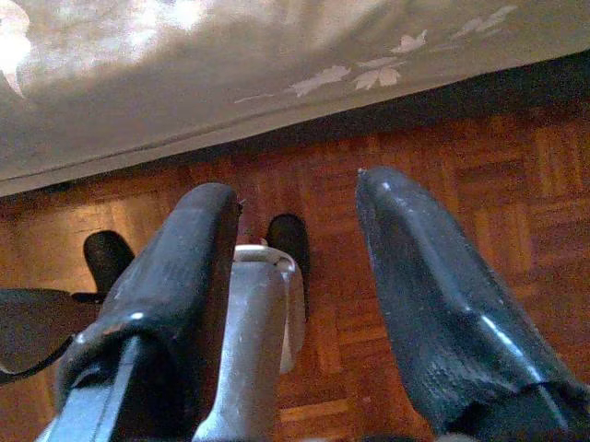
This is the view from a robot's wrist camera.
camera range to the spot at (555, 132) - 67.0 centimeters
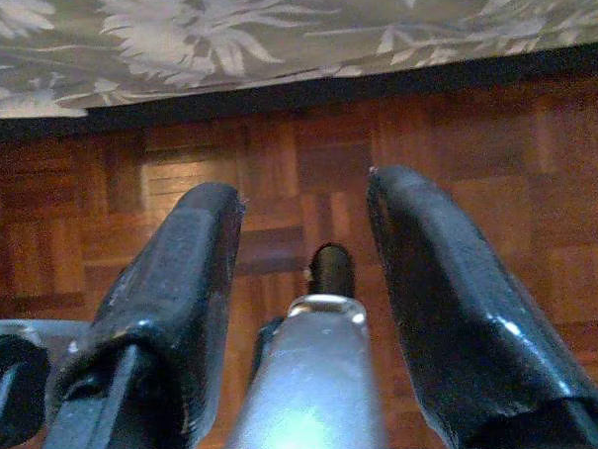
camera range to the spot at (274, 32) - 39.0 centimeters
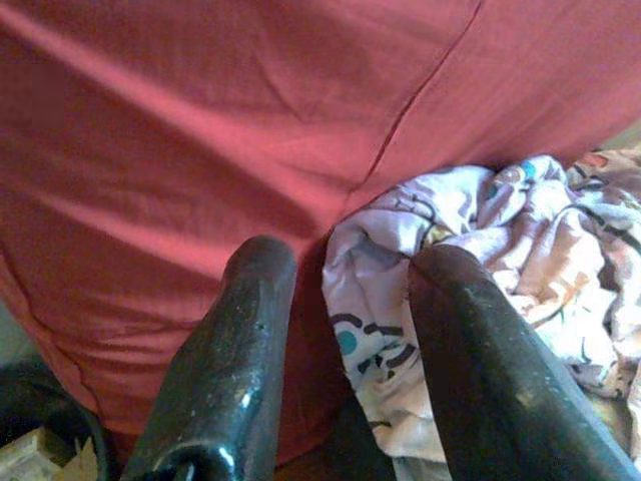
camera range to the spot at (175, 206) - 24.1 centimeters
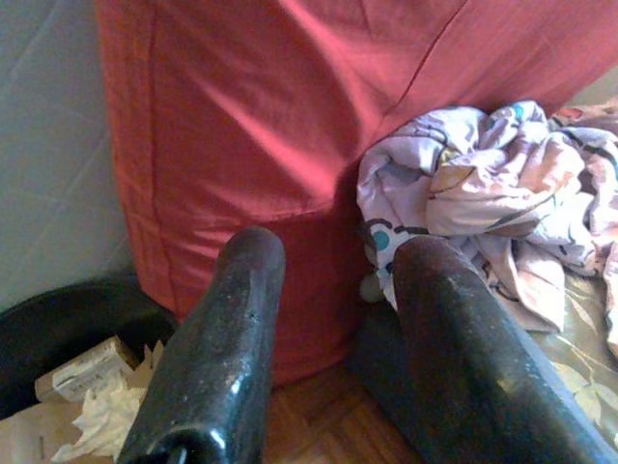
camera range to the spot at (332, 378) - 81.1 centimeters
